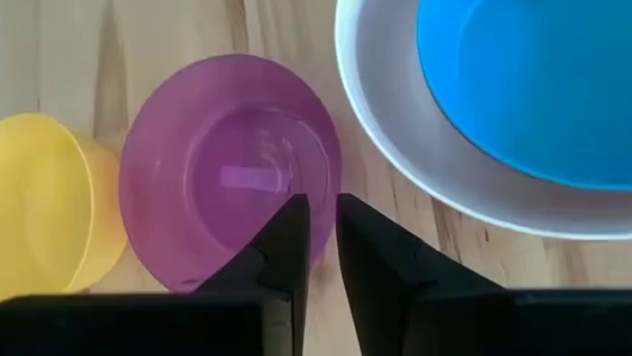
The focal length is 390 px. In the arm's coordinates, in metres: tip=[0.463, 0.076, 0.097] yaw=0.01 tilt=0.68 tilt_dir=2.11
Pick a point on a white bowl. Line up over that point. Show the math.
White bowl: at (403, 165)
Spot straight below the gripper: (382, 217)
Offset right in the picture ≈ 0.018 m
Offset up in the picture ≈ 0.017 m
Picture right, in the arm's axes = (cos(yaw), sin(yaw)) = (cos(0.01), sin(0.01)) = (1.000, 0.010)
Picture up, in the arm's axes = (-sin(yaw), cos(yaw)) = (-0.010, 1.000)
Move = offset right × picture right + offset up × picture up = 0.018 × (1.000, 0.010) + 0.017 × (-0.010, 1.000) = (0.018, 0.017) m
New position = tip + move = (0.463, 0.076) + (0.018, 0.017) = (0.481, 0.093) m
Distance to move = √(0.018² + 0.017²) = 0.025 m
Lined up to begin with (within 0.02 m)? 0.025 ≥ 0.02, so no
